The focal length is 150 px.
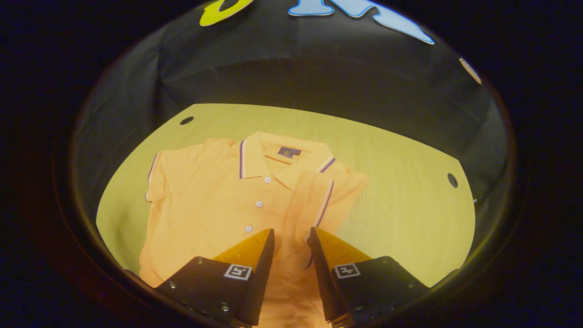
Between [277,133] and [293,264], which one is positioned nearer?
[293,264]

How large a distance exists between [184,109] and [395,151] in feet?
2.692

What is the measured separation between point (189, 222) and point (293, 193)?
0.555ft

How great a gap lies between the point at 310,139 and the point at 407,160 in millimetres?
248

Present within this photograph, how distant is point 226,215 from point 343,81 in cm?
41.4

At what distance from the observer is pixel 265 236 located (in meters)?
0.129

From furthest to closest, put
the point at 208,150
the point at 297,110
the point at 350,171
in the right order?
the point at 297,110 → the point at 208,150 → the point at 350,171

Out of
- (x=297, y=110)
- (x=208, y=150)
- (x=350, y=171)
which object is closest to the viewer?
(x=350, y=171)

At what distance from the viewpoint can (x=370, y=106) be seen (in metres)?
0.327

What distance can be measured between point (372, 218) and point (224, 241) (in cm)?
21.0

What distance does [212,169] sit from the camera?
0.239m

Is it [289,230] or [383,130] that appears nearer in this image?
[289,230]

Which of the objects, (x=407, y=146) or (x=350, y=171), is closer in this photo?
(x=350, y=171)

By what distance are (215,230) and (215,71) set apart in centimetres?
56.7

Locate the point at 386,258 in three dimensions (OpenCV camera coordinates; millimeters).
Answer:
(64, 70, 64)

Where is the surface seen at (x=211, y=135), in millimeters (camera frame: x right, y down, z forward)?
(-211, -95, 328)

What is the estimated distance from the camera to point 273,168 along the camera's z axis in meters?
0.249

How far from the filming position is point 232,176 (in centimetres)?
23.0

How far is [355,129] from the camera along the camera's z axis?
0.360m

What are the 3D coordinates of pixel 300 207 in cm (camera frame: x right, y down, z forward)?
(1.1, 5.9, 18.2)

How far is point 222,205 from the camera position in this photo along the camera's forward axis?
0.192 metres

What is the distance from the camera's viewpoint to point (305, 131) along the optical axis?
34.2cm

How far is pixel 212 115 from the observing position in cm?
41.2
